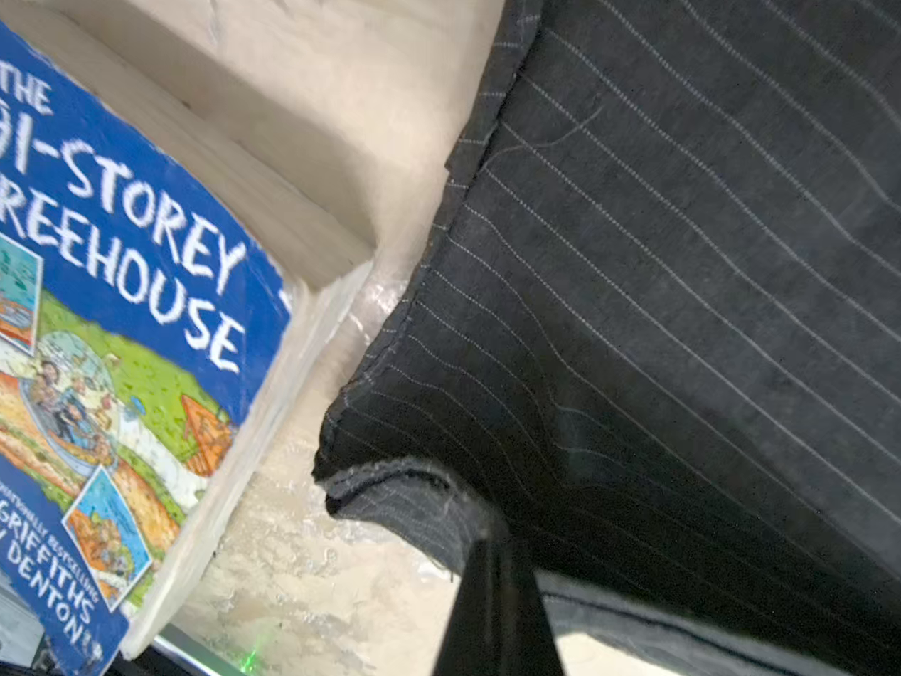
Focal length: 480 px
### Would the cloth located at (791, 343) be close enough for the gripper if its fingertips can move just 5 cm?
no

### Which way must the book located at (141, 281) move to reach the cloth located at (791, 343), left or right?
right

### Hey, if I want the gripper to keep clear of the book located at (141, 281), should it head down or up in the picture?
down

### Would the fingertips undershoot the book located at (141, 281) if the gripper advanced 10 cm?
no

